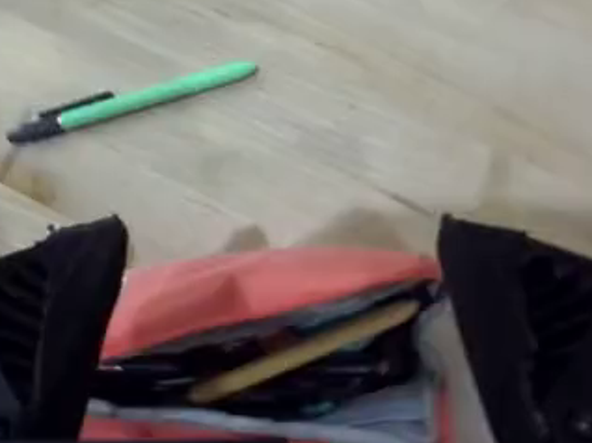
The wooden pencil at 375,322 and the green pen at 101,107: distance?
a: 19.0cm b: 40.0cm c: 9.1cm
a
